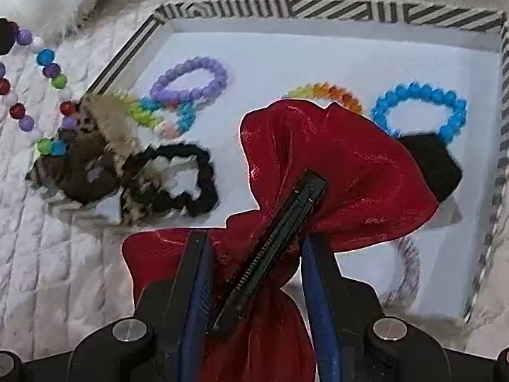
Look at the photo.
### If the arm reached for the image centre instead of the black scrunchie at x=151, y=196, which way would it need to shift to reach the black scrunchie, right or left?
left

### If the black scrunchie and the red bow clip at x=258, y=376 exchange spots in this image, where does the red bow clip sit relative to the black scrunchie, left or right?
left

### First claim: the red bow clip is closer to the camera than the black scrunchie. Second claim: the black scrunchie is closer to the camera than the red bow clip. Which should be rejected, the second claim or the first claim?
the second claim

